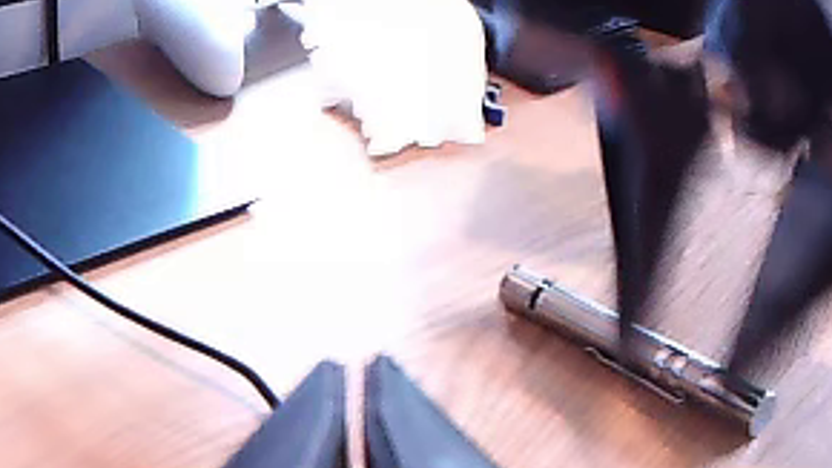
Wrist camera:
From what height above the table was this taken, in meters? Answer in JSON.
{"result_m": 0.304}
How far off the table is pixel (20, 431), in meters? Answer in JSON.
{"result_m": 0.000}
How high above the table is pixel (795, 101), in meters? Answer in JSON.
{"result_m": 0.143}
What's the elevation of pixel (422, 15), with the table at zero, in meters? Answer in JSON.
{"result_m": 0.046}
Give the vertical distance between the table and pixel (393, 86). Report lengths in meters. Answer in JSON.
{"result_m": 0.022}
